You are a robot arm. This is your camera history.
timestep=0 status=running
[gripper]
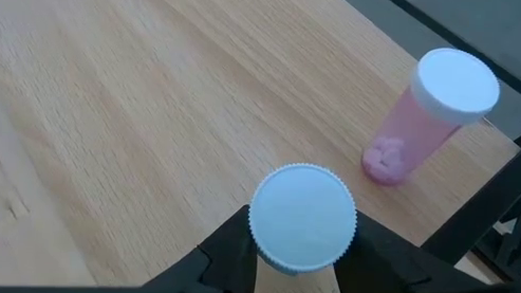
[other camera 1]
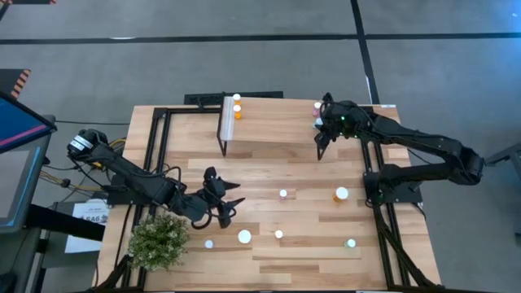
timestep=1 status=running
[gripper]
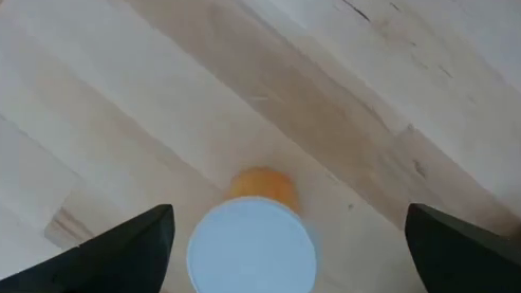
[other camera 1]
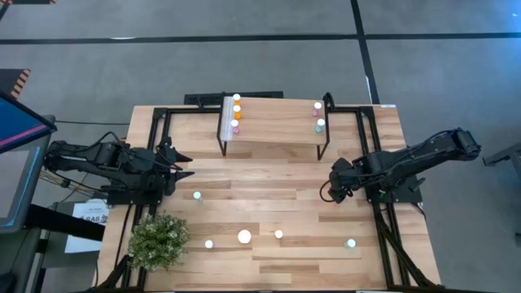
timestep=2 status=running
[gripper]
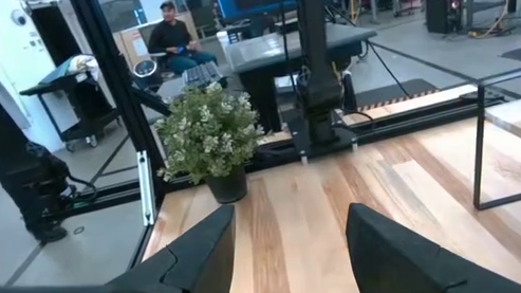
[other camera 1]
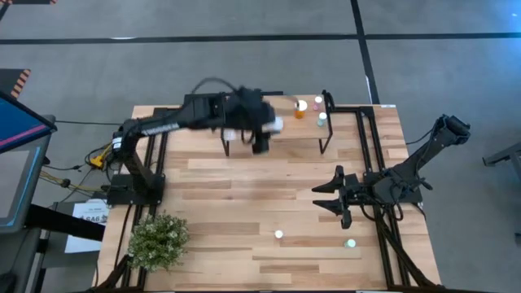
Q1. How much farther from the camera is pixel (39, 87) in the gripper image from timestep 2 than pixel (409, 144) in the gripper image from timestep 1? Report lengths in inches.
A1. 139.6 inches

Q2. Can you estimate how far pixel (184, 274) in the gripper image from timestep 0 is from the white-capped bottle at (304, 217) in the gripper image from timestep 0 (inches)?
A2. 1.2 inches

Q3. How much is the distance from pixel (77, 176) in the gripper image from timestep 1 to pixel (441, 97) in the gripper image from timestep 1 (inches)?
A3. 7.5 inches

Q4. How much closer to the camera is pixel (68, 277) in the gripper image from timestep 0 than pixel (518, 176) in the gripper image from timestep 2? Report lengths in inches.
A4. 10.0 inches

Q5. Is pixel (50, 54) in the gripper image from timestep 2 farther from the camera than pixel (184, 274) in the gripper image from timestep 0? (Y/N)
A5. Y

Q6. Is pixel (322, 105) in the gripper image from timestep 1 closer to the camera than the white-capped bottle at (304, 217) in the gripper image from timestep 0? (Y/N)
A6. N

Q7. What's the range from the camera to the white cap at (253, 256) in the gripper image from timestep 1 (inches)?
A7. 4.4 inches

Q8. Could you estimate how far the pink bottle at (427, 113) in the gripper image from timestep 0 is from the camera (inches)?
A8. 4.1 inches

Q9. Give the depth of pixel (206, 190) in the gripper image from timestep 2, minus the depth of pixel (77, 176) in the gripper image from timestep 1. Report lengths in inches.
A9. 21.3 inches

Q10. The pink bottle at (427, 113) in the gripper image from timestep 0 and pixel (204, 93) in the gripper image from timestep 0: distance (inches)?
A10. 4.0 inches

